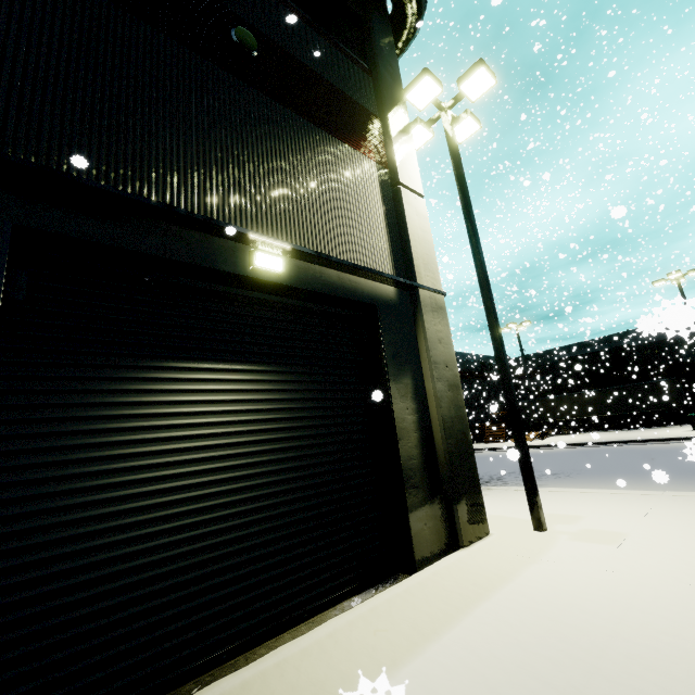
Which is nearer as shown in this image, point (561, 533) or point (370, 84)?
point (561, 533)

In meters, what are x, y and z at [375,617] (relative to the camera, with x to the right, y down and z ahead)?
(0.32, 3.15, 4.06)

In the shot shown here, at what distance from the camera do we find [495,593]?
427cm

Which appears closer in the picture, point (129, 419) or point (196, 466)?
point (129, 419)

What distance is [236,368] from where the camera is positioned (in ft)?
15.4

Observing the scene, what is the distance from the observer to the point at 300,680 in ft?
10.2

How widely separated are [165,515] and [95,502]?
683 mm

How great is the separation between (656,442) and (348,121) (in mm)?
23434

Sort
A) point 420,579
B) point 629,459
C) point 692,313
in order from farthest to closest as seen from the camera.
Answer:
point 629,459 > point 420,579 > point 692,313

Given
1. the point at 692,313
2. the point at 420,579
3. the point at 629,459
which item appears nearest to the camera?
the point at 692,313

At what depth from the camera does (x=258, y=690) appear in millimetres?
3049

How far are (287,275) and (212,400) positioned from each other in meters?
2.12

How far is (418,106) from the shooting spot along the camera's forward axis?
855 cm

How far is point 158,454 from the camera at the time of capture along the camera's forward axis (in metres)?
3.85

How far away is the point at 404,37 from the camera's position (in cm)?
1032

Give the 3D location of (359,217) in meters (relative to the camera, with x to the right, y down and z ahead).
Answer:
(0.25, -2.55, 6.82)

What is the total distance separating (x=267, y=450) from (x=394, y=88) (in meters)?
9.28

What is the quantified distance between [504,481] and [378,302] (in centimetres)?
1063

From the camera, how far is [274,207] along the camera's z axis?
5445 mm

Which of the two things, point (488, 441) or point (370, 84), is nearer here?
point (370, 84)

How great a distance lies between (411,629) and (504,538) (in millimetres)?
3327

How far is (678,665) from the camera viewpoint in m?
2.79

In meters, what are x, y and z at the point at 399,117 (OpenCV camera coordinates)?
(1.27, -5.67, 8.58)
